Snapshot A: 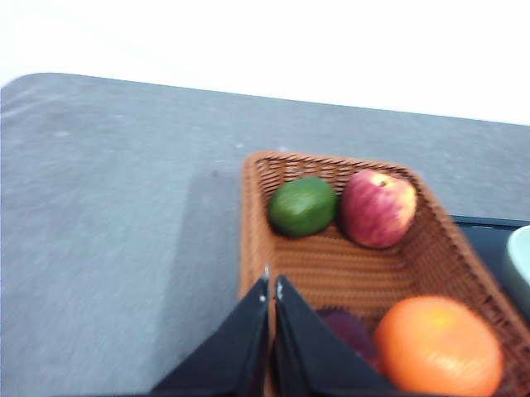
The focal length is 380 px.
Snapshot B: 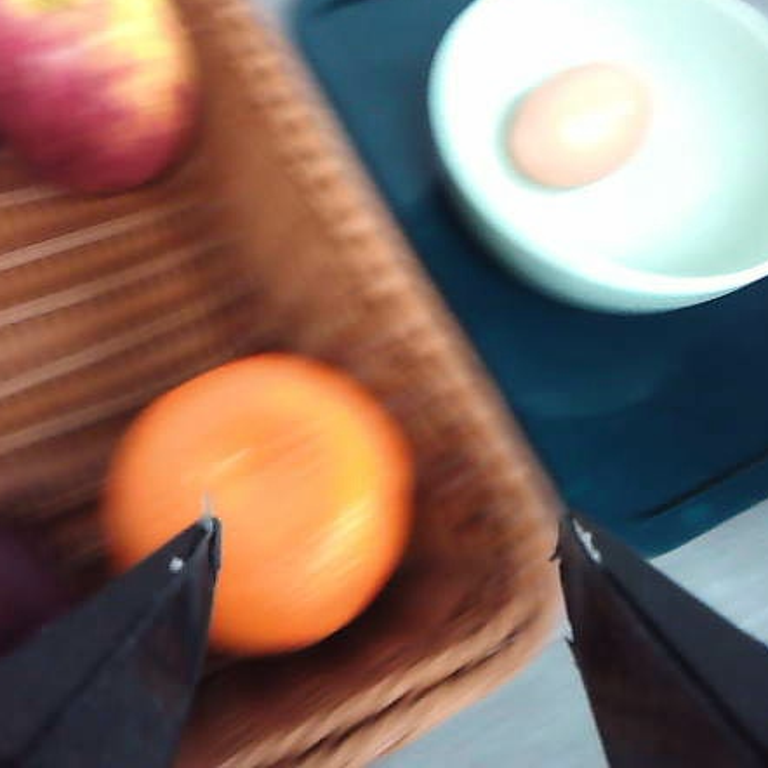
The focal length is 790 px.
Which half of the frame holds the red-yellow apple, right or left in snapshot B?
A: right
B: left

B

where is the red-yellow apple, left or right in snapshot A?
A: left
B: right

B

